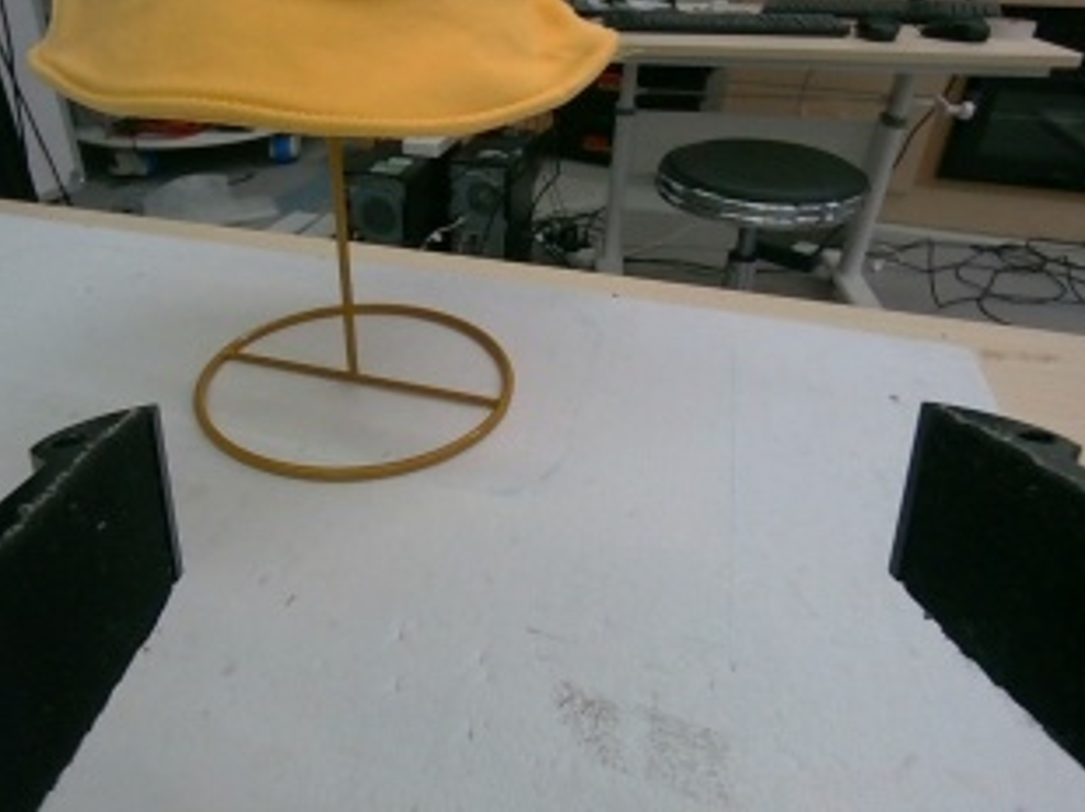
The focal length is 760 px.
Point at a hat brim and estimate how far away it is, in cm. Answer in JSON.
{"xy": [323, 54], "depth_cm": 22.1}
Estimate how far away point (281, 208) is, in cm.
239.9
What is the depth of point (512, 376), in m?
0.38
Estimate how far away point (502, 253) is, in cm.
181.3
